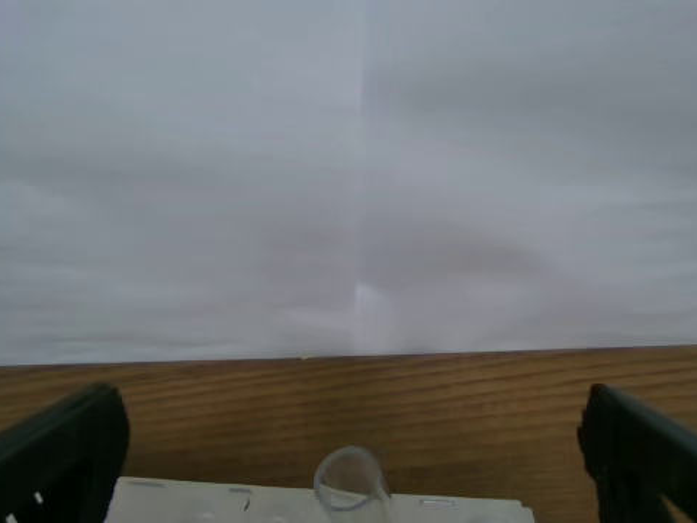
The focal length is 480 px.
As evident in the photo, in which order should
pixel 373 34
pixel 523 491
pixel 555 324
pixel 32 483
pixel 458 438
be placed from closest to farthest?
pixel 32 483 < pixel 373 34 < pixel 523 491 < pixel 458 438 < pixel 555 324

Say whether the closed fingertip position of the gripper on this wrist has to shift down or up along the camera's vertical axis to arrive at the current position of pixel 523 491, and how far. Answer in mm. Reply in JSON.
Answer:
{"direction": "down", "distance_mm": 85}

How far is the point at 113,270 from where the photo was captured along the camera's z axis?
27.3 centimetres

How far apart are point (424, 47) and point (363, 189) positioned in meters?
0.073

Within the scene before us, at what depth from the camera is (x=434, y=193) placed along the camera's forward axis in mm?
248

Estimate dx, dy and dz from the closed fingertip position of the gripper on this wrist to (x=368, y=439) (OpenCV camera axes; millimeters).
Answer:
(10, 67, 164)

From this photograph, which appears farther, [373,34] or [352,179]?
[352,179]

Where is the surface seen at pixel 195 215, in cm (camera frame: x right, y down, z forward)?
(-8.1, -2.4, 25.3)

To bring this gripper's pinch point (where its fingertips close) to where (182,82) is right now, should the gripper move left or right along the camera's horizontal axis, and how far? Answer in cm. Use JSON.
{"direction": "left", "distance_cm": 7.6}

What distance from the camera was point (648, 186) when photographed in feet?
0.820

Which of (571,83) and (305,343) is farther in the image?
(305,343)

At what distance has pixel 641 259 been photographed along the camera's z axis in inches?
10.91

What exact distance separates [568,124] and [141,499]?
0.767 ft

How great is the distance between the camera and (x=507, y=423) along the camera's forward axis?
270mm

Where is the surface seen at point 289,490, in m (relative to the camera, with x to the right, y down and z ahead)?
(-0.017, 0.068, 0.140)

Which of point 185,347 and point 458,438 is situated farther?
point 185,347

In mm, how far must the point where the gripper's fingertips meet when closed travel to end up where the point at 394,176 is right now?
163

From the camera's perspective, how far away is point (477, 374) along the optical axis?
0.299 meters

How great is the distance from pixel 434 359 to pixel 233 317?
0.132 m

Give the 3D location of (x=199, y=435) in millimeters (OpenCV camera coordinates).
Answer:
(-83, 97, 266)

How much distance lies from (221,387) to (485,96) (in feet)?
0.727

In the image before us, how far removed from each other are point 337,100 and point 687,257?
0.741 ft

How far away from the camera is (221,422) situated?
0.894 ft

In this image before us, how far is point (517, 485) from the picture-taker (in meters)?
0.240

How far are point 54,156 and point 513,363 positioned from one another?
286mm

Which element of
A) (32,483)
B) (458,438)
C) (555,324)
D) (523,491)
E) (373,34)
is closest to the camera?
(32,483)

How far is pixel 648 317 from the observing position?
0.995 ft
